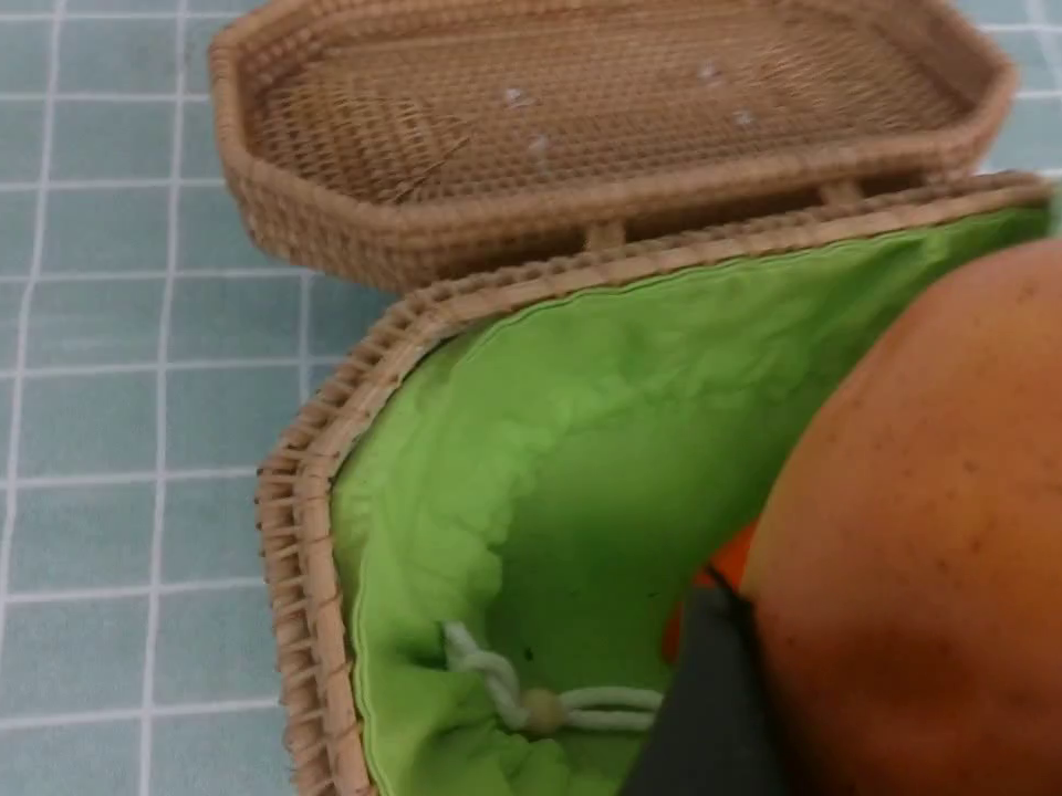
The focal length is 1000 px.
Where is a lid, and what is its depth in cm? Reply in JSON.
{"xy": [608, 123], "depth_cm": 36.9}
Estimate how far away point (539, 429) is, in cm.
33.7
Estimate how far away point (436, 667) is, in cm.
28.6
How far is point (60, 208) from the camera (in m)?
0.38
